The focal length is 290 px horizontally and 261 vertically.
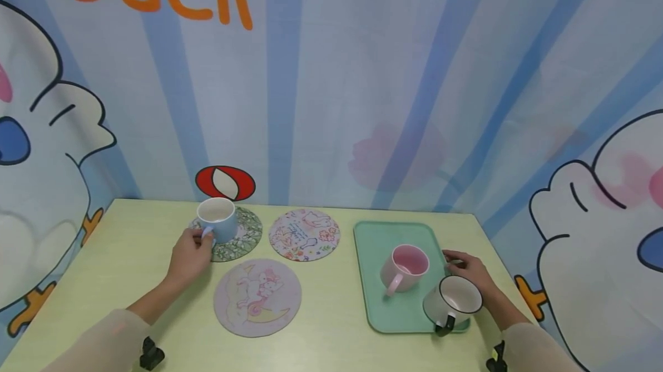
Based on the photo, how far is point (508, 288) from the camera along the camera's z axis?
0.69m

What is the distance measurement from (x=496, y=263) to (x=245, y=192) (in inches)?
25.90

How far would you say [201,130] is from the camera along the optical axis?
0.57 metres

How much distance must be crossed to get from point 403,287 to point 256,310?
317mm

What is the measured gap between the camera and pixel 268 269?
0.63m

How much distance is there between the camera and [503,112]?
2.037 feet

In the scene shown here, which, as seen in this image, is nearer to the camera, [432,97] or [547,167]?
[432,97]

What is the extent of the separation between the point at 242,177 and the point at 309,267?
0.929ft

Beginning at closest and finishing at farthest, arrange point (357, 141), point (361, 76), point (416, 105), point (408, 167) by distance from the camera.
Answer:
point (361, 76), point (416, 105), point (357, 141), point (408, 167)

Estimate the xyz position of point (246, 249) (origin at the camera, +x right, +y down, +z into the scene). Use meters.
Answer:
(-0.199, 0.163, 0.662)

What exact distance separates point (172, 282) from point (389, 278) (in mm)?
437

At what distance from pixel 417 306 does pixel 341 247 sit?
0.22 m

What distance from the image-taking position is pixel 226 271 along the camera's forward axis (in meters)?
0.61

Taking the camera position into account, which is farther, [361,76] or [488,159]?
[488,159]

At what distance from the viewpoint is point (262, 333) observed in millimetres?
532

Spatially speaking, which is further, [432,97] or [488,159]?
[488,159]

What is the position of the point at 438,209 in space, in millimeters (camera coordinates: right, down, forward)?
(313, 77, 847)

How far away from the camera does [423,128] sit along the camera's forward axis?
631 mm

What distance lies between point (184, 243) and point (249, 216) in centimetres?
21.0

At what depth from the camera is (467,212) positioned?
84.4 cm

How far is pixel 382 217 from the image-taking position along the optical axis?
2.660 feet

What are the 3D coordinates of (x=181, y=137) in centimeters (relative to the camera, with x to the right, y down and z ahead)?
(-30.9, -11.1, 58.7)

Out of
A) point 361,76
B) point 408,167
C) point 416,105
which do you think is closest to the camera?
point 361,76
